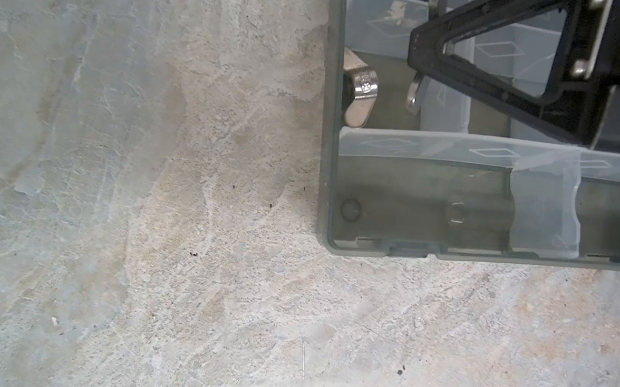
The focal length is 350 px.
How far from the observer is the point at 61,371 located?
0.654ft

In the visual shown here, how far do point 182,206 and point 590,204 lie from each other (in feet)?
1.018

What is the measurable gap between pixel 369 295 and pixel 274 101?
0.139 metres

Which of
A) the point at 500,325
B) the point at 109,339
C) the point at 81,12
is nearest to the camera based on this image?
the point at 109,339

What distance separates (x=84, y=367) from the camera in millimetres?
202

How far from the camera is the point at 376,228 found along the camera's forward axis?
24.7 centimetres

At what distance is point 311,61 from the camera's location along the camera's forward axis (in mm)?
253

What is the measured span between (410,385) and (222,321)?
140 mm

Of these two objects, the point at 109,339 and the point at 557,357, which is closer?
the point at 109,339

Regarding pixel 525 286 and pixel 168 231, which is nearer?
pixel 168 231

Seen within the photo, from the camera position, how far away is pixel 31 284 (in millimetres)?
202

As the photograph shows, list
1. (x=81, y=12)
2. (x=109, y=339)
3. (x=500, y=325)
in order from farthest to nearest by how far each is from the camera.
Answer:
1. (x=500, y=325)
2. (x=81, y=12)
3. (x=109, y=339)

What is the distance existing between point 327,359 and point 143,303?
124 mm

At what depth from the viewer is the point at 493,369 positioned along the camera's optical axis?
0.253 metres

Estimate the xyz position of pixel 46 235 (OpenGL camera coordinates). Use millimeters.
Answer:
(-156, -24, -208)

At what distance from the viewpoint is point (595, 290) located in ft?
0.912

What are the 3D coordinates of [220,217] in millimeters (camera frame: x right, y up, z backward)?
(-58, -16, -228)

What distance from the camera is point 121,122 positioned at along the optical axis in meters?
0.224

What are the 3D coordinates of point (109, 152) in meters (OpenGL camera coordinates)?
(-0.122, 0.022, -0.220)

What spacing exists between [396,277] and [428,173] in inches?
2.94

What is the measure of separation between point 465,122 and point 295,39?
123mm

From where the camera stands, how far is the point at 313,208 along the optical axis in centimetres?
24.1
